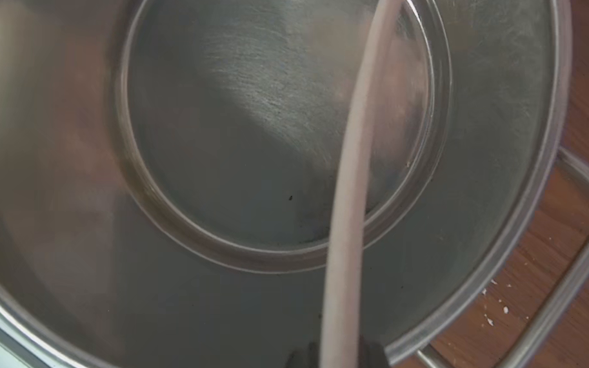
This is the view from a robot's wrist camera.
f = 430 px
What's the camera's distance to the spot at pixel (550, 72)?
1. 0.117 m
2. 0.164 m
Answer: 2
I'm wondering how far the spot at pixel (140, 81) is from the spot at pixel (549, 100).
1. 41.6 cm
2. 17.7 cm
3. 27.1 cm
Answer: 3
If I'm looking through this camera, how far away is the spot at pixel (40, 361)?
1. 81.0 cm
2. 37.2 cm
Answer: 2
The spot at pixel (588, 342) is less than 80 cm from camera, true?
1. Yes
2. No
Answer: 1
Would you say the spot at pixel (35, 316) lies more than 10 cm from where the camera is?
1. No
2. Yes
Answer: 2
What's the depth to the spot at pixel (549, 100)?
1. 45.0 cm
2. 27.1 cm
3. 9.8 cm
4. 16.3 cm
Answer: 4
